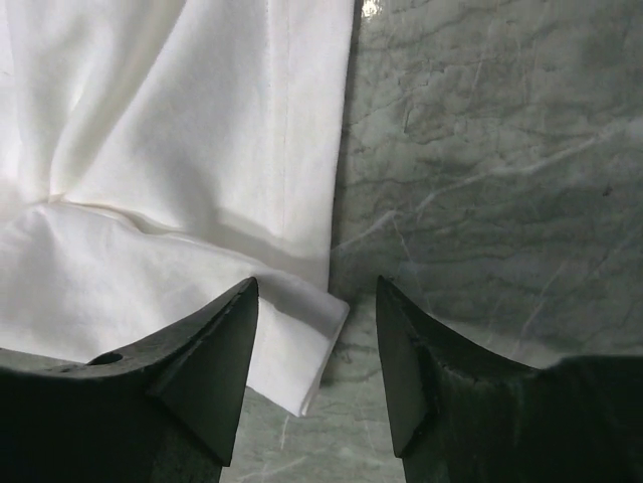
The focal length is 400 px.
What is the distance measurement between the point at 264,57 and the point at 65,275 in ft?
0.44

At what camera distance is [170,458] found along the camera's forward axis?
0.07 m

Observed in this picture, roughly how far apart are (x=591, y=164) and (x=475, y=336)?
7.0 cm

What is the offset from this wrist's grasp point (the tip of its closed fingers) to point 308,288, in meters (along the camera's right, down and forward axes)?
(-0.003, 0.001, 0.007)

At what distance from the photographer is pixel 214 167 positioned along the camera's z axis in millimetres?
149

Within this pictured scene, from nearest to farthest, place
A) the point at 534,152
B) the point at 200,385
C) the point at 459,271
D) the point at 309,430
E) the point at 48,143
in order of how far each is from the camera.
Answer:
the point at 200,385
the point at 534,152
the point at 459,271
the point at 48,143
the point at 309,430

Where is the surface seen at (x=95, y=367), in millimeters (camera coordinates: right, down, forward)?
(-41, 22, 68)

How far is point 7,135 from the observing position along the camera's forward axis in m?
0.17

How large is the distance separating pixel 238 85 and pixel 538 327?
0.13m

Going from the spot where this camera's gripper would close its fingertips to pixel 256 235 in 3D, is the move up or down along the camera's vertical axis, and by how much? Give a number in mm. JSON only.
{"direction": "up", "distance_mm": 20}

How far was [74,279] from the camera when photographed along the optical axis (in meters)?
0.18

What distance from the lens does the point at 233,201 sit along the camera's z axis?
0.15m

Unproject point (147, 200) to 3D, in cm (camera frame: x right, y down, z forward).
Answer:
(-7.2, -1.5, 15.5)

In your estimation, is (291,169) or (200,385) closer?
(200,385)

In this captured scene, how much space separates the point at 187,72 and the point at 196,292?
0.282 ft

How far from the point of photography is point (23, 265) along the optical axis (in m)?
0.18

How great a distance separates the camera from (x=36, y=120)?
0.15 metres

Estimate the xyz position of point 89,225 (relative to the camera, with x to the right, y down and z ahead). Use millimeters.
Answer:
(-100, -6, 164)

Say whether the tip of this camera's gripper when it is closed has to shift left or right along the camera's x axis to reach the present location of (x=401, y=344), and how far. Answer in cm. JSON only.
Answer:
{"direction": "right", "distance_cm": 2.2}

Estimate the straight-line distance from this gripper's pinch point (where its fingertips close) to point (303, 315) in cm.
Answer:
1.8

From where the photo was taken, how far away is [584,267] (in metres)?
0.12

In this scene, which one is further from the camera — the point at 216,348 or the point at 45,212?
the point at 45,212

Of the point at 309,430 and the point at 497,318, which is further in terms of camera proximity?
the point at 309,430

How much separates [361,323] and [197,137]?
96 millimetres

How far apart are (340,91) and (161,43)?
0.06m

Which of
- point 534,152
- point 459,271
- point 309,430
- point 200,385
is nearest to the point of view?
point 200,385

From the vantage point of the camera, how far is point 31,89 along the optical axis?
146 millimetres
